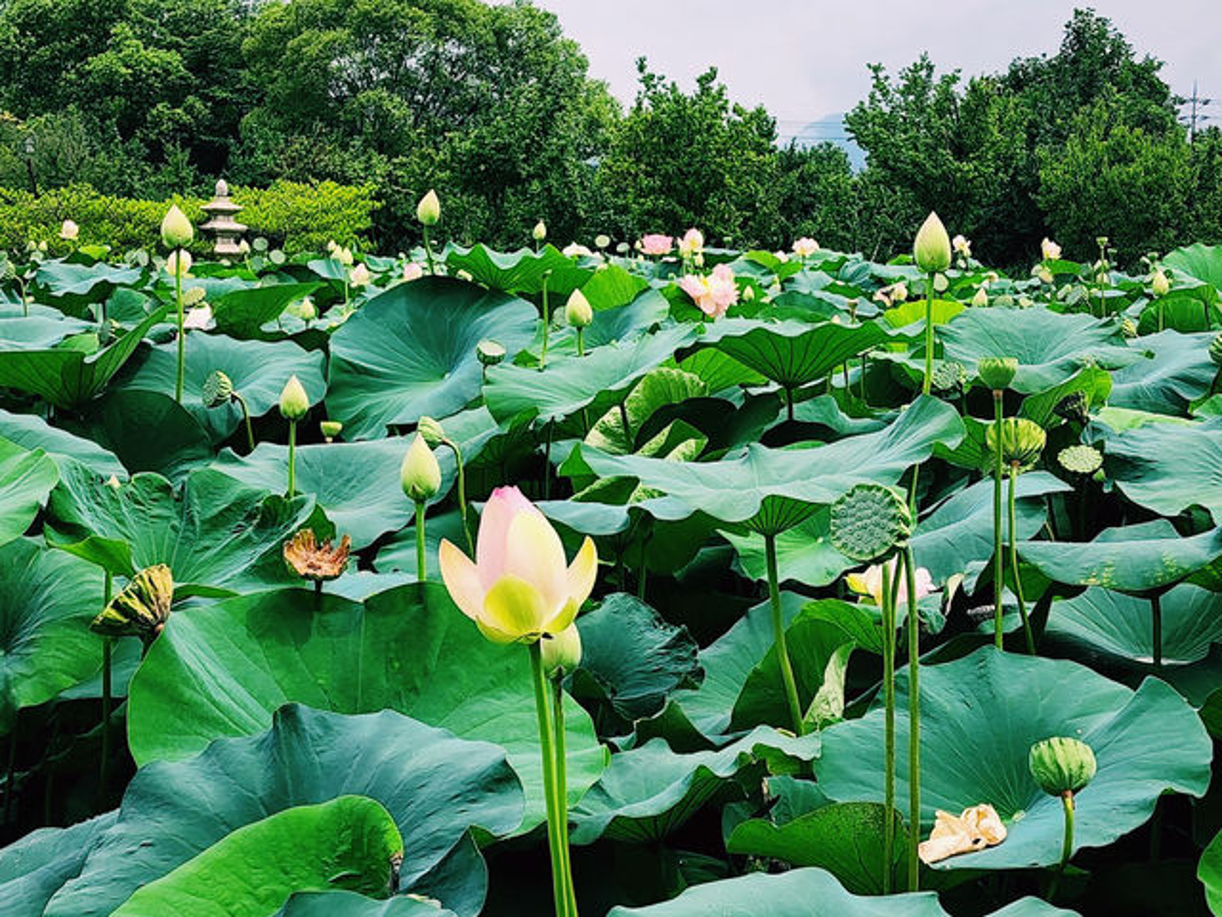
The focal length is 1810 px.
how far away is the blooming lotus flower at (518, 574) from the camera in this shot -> The depth is 1.72 m.
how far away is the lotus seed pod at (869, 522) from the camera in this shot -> The depth is 1.87 m.
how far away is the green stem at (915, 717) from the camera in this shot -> The depth is 1.89 m.
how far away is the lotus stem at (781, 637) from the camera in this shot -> The depth is 2.29 m.
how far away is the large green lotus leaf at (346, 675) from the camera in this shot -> The depth is 2.29 m.
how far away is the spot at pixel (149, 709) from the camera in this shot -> The depth is 2.19 m.
